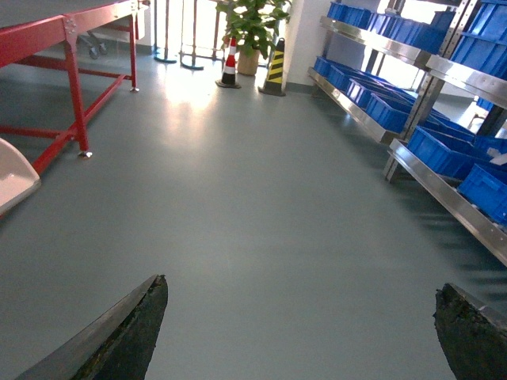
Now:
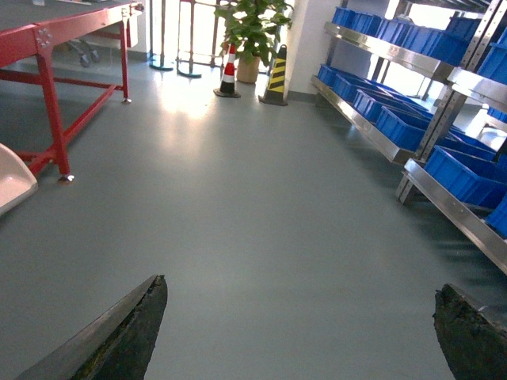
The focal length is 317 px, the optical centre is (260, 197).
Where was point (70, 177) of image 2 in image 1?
[88, 154]
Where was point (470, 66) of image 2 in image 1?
[447, 53]
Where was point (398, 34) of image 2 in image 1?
[386, 26]
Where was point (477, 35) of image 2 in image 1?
[452, 26]
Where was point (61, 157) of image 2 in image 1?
[81, 135]
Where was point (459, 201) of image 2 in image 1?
[434, 173]
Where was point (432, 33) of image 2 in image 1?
[414, 24]
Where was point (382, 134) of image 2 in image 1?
[371, 118]
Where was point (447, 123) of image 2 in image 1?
[427, 106]
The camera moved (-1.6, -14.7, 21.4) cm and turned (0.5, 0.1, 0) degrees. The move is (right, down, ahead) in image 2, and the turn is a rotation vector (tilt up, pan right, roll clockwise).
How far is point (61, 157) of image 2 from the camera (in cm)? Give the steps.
Match in image 1: (81, 135)
Lens distortion: small
With the camera's turn undone = (81, 135) rotated by (-0.5, -0.1, 0) degrees = (81, 138)
Parallax in x = 81 - 61 = 20 px
Pixels from centre = 81 - 260 = -179 px
Depth = (focal length * move right - pixels from centre * move ahead) / parallax = (317 * (-1.6) - (-179) * 21.4) / 20 = (-507.2 - (-3830.6)) / 20 = 3323.4 / 20 = 166.2 cm
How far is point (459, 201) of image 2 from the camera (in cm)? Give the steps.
Match in image 1: (434, 173)
Lens distortion: small
With the camera's turn undone = (434, 173) rotated by (-0.5, -0.1, 0) degrees = (433, 176)
Parallax in x = 433 - 459 = -26 px
Pixels from centre = 433 - 260 = 173 px
Depth = (focal length * move right - pixels from centre * move ahead) / parallax = (317 * (-1.6) - 173 * 21.4) / (-26) = (-507.2 - 3702.2) / (-26) = -4209.4 / (-26) = 161.9 cm
